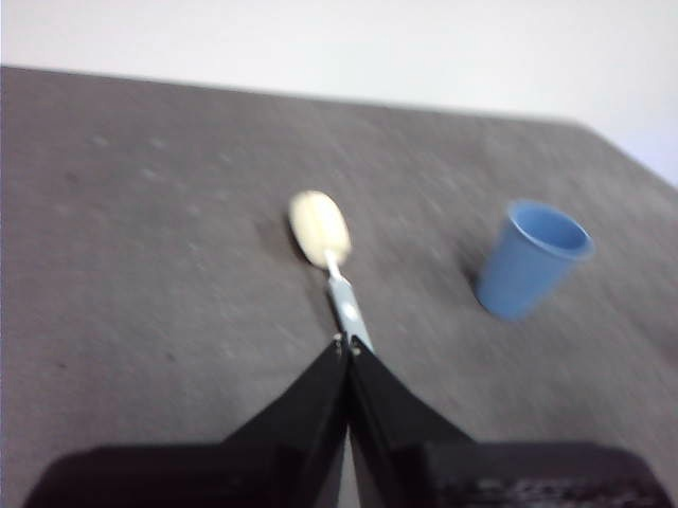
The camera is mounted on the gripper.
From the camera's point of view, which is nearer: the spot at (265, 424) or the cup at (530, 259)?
the spot at (265, 424)

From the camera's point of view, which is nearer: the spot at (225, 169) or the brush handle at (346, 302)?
the brush handle at (346, 302)

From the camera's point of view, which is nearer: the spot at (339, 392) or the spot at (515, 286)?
the spot at (339, 392)

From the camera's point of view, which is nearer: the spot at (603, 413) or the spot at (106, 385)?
the spot at (106, 385)

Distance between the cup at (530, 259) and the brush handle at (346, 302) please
17.7 cm

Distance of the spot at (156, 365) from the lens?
36.2 cm

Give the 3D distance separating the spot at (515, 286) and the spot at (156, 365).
33.7 cm

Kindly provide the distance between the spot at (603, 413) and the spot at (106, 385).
42.3 cm

